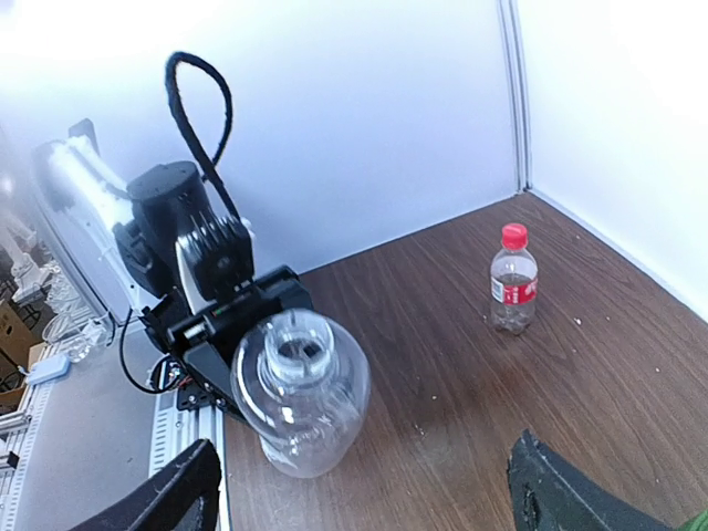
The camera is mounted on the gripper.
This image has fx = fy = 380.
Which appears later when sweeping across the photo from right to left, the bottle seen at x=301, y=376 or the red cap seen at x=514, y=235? the bottle
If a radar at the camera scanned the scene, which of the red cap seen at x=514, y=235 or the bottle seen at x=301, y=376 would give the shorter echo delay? the bottle
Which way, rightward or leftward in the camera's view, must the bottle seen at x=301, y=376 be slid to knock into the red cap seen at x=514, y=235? rightward
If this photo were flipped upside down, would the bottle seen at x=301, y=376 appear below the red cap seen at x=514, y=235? no
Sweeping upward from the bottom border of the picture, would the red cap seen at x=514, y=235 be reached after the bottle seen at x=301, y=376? yes
